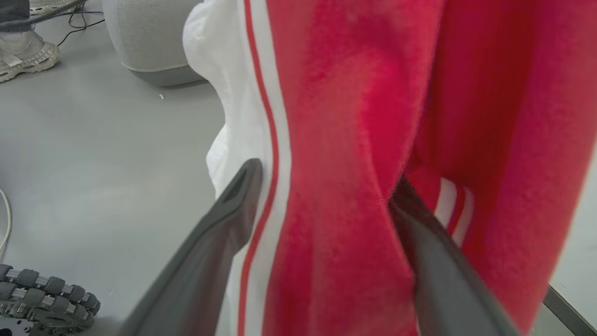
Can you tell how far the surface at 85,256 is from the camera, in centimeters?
38.5 cm
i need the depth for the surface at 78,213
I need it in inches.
16.4 in
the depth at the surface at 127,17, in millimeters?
463 mm
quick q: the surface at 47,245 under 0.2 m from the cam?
no
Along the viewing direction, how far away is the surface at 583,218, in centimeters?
44.8 cm
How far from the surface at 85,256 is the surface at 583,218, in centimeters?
75.7 cm
